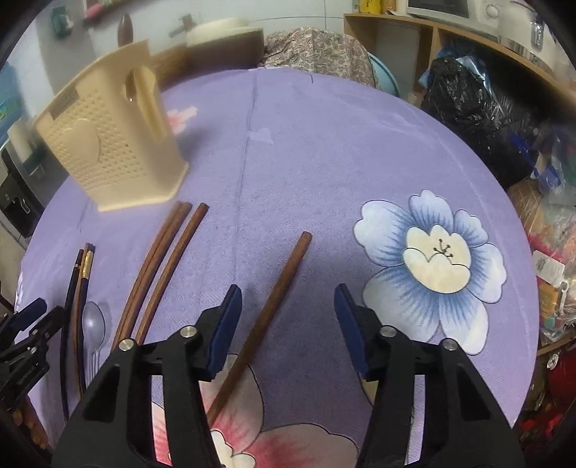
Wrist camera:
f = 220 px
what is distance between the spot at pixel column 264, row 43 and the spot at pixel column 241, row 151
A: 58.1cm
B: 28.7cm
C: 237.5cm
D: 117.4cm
A: 58.1cm

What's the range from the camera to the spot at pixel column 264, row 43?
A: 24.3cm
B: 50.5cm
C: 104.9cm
B: 50.5cm

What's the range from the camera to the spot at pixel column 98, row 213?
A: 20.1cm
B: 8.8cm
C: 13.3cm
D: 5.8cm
A: 20.1cm

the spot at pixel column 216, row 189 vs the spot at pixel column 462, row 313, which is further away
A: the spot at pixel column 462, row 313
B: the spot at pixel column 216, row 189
B: the spot at pixel column 216, row 189

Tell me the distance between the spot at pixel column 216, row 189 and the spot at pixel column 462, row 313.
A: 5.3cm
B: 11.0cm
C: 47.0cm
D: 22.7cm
D: 22.7cm

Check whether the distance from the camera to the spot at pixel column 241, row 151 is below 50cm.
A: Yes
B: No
A: Yes

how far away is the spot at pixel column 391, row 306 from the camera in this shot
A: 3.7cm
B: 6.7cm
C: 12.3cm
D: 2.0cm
C: 12.3cm

